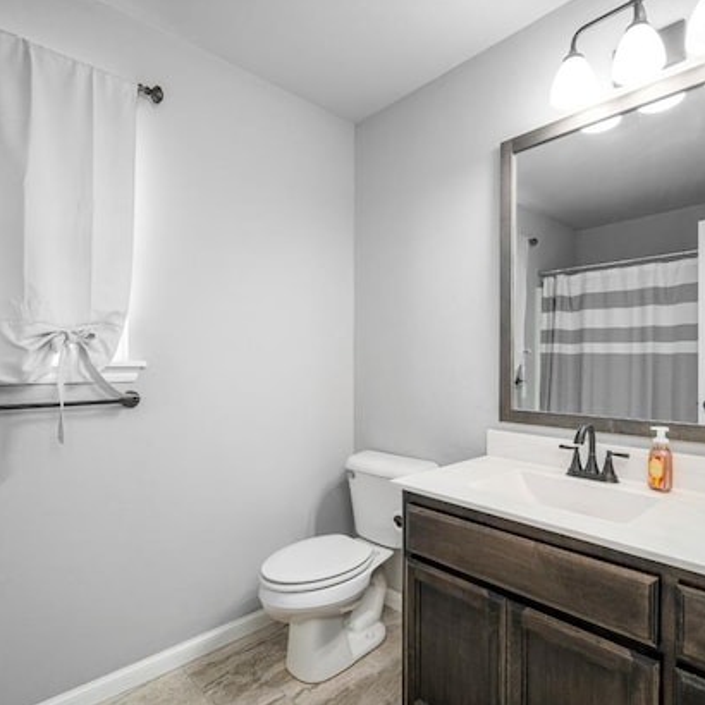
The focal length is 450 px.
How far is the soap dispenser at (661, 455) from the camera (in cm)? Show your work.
Edge pixels: (660, 425), (660, 492)
Physical size ~ 19.7 cm
Apparent size = 492 - 425 = 67 px
Distance from the camera = focal length * physical size / apparent size = 450 * 19.7 / 67 = 132.3 cm
